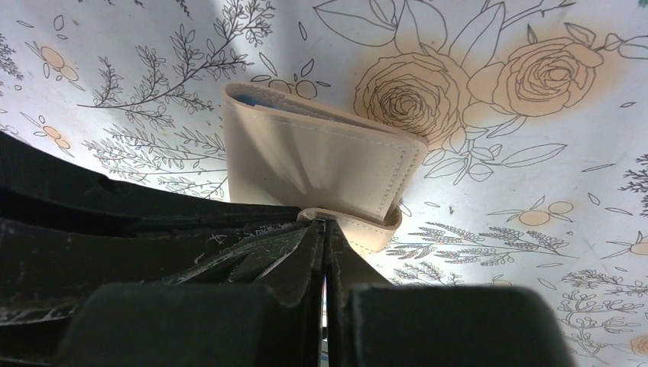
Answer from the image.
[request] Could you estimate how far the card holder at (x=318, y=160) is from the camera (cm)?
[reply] Approx. 12.7 cm.
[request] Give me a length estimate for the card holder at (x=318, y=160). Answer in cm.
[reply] Approx. 7.5 cm.
